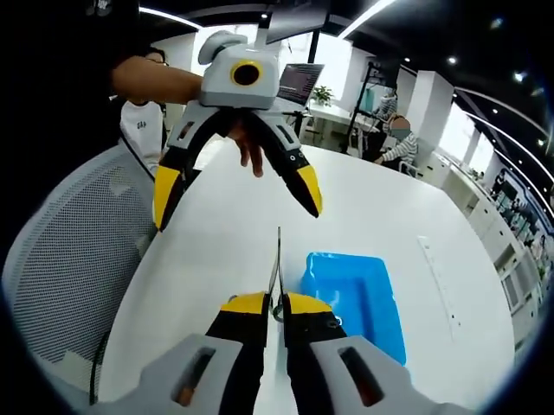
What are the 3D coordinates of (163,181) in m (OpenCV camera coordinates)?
(-0.089, -0.023, 0.121)

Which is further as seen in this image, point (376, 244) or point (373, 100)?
point (373, 100)

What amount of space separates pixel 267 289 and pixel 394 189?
1.860ft

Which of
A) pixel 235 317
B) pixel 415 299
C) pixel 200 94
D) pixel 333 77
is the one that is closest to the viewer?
pixel 235 317

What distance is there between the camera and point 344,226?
1.192ft

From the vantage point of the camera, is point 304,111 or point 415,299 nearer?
point 415,299

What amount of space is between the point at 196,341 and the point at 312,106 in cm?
253.6

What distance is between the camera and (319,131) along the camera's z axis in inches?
116.29

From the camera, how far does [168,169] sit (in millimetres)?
123

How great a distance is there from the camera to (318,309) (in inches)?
3.27

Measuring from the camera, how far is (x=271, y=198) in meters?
0.391

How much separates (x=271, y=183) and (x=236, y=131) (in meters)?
0.238

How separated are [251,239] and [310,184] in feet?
0.539

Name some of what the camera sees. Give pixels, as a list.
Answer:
- tweezers (278, 258)

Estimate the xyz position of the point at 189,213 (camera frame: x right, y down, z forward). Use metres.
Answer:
(-0.166, 0.005, 0.314)

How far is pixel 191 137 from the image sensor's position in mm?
133

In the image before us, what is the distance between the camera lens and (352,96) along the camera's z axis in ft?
10.523

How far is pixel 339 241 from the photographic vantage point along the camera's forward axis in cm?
32.7
